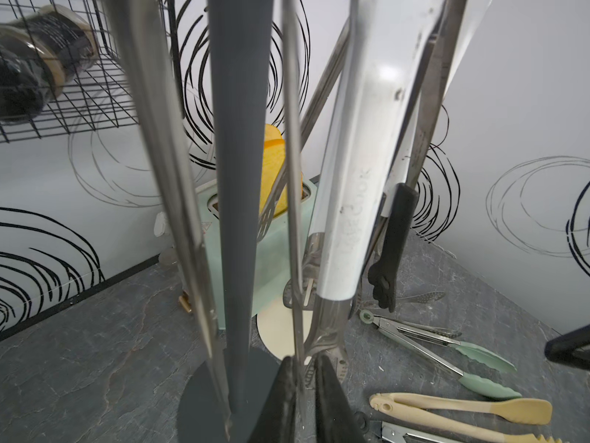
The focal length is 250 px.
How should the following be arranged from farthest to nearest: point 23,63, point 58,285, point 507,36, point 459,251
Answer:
1. point 459,251
2. point 507,36
3. point 58,285
4. point 23,63

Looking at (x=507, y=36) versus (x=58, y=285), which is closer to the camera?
(x=58, y=285)

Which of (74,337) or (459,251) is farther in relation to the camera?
(459,251)

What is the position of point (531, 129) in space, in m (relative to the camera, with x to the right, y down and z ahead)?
(0.438, -0.160, 0.442)

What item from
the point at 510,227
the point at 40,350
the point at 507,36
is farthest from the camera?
the point at 510,227

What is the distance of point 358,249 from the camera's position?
0.112 m

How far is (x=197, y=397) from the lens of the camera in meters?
0.324

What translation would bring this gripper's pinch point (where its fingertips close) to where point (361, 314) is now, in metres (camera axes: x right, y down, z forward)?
(0.111, 0.099, 0.326)

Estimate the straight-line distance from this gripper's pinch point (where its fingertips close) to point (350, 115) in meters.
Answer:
0.087

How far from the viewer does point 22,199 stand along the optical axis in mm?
316

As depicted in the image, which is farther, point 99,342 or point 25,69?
point 99,342

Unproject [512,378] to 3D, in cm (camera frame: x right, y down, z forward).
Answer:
(36.4, 24.5, 39.5)

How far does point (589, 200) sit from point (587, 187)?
2.3cm

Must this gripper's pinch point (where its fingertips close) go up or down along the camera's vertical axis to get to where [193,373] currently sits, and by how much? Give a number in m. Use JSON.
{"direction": "down", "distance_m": 0.144}

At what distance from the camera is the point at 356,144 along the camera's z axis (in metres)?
0.086

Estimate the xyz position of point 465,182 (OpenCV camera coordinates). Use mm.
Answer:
(390, -83, 549)

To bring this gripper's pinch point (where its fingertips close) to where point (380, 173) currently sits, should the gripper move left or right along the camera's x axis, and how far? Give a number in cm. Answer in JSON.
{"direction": "right", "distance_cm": 2.9}

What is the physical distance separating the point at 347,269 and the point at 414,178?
4.33 inches

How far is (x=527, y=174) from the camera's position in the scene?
468mm

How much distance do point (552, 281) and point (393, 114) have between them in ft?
2.224

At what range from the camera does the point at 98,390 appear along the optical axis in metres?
0.317

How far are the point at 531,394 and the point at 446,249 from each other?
32.1 centimetres

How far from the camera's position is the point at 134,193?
409 mm

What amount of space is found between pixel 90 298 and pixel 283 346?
1.007ft

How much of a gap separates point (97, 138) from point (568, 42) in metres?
0.712

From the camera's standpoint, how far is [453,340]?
1.324 feet

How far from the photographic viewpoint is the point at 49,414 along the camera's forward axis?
0.971 ft
